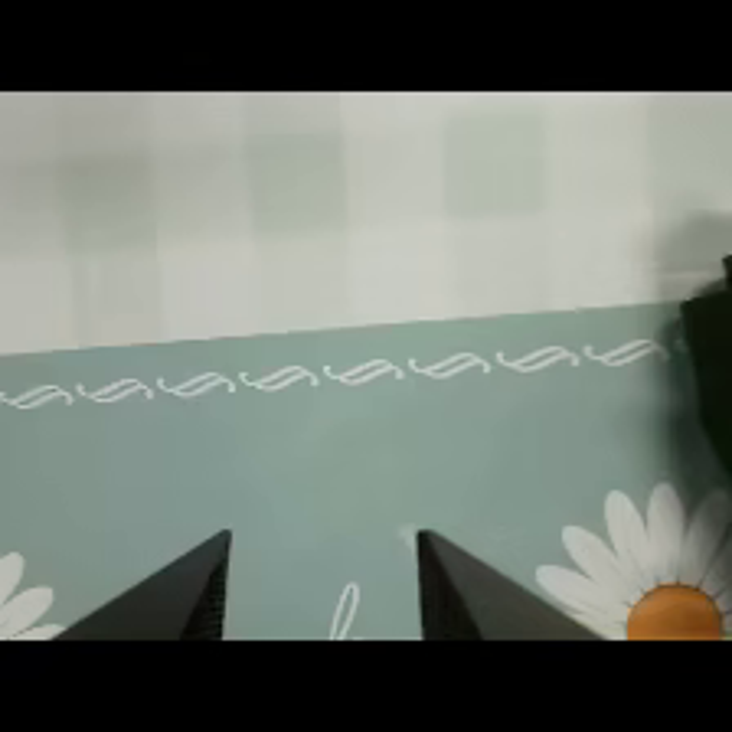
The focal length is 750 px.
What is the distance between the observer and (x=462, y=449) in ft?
1.034

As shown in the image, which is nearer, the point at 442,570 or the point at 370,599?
the point at 442,570

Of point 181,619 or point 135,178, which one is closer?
point 181,619

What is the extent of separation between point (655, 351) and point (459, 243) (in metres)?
0.090

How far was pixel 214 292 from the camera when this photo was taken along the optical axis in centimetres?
32.1

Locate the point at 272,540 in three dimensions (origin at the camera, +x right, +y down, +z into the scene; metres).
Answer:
(-0.020, 0.058, 0.327)

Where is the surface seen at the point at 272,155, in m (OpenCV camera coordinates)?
(-0.019, -0.105, 0.312)

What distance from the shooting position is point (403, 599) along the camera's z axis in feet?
1.058

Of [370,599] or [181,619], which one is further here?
[370,599]

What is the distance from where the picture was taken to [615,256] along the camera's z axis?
30.2 cm

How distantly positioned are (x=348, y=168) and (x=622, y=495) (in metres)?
0.176

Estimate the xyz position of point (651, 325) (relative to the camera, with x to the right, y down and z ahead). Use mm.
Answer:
(135, -33, 303)

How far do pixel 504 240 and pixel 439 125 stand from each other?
0.053 meters

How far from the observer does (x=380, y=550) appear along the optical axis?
0.322 meters

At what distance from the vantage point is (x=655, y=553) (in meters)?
0.309

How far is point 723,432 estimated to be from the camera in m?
0.282

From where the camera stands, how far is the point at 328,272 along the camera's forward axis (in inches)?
12.41

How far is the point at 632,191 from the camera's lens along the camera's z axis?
299 millimetres

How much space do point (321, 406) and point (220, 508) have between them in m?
0.063

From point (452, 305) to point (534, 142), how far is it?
7.2 cm

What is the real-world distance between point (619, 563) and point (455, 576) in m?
0.178
